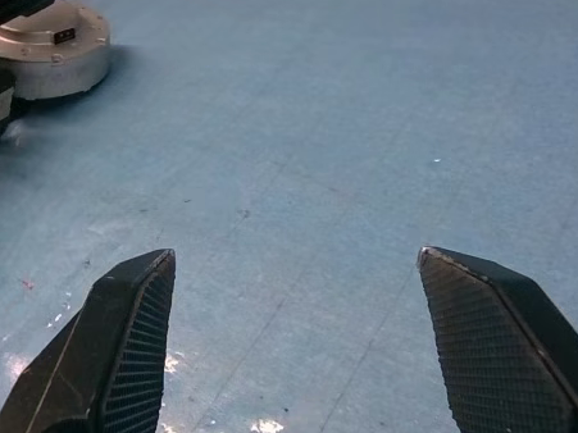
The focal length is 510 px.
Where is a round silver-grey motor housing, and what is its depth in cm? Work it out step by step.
Pixel: (54, 49)
Opposite edges: (28, 17), (44, 97)
Span in pixels = √((44 − 28)² + (97 − 17)²) = 82 px
True span ≈ 4.8 cm
Depth = focal length × true span ÷ span in pixels = 510 × 4.8 ÷ 82 = 29.9 cm
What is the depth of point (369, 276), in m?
0.169
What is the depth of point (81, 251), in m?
0.222
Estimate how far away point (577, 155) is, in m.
0.177
